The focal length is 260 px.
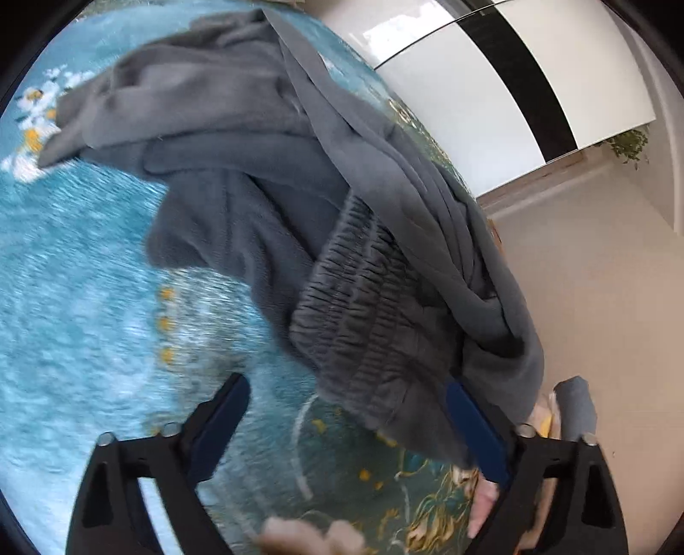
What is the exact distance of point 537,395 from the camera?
0.129 meters

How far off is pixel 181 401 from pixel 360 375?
9.2 centimetres

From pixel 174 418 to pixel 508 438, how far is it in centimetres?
13.9

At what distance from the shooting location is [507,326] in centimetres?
13.9

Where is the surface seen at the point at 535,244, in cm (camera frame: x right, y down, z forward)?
(188.3, -55.4, 208.9)

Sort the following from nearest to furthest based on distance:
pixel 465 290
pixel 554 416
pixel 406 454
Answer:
1. pixel 465 290
2. pixel 406 454
3. pixel 554 416

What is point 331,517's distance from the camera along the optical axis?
0.129m

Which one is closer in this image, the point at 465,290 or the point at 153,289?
the point at 153,289

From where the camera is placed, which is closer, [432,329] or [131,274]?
[131,274]

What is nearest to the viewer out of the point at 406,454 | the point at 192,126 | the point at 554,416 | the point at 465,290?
the point at 192,126

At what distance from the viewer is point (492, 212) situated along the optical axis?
106.25 inches

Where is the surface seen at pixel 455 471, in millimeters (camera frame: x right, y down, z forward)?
(130, 205, 246)

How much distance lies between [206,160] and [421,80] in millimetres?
1469

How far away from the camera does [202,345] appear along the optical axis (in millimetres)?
124

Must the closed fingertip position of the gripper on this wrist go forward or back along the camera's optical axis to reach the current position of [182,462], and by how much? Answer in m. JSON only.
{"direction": "back", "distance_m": 0.078}

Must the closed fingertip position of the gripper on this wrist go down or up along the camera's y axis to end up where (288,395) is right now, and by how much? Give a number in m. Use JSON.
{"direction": "down", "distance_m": 0.022}

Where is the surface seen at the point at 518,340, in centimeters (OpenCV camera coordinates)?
(10.2, 2.4, 13.2)

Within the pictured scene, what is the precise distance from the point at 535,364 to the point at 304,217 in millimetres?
163

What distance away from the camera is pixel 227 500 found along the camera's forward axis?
0.096 metres

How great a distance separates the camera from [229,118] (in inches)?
4.27

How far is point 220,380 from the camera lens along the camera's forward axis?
124 mm

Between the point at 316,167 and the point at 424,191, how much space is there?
0.081 metres

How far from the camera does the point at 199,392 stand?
113 mm

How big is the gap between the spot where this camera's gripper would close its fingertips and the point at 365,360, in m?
0.011

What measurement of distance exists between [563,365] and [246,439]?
2.079m

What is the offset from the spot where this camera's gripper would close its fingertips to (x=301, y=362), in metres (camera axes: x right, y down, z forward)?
(-0.028, 0.005, 0.032)
